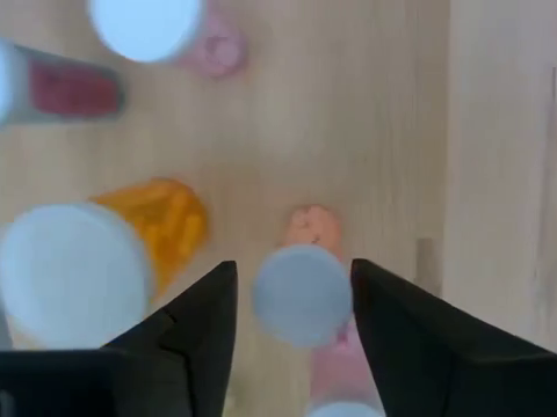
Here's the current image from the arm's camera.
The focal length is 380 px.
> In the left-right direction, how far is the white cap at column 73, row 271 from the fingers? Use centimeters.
left: 5.8 centimeters
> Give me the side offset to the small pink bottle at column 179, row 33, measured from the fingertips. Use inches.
left: 1.1 inches
